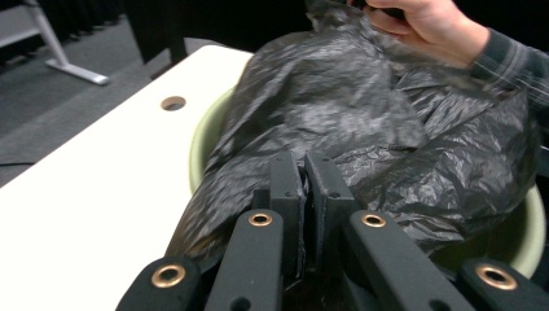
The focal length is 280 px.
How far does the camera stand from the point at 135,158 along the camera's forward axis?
0.433m

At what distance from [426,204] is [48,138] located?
5.592ft

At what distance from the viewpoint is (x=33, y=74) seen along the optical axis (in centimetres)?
173.1

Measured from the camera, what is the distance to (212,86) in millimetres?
579

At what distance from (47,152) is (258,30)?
3.671 feet

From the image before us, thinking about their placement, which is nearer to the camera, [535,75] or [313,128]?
[313,128]

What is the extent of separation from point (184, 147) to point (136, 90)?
141.1 centimetres

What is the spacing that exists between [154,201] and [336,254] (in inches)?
13.92

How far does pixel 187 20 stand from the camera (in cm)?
159.3

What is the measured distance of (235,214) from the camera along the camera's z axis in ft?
0.328

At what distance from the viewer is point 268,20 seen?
119.4 centimetres

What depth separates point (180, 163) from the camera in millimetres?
430

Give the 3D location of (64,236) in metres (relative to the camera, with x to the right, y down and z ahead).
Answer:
(-0.258, 0.099, 0.341)

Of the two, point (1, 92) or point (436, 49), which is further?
point (1, 92)

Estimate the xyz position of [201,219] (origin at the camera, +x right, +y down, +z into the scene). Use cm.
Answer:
(-2.7, 2.4, 10.4)

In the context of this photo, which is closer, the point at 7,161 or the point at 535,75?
the point at 535,75

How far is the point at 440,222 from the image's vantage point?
94 millimetres
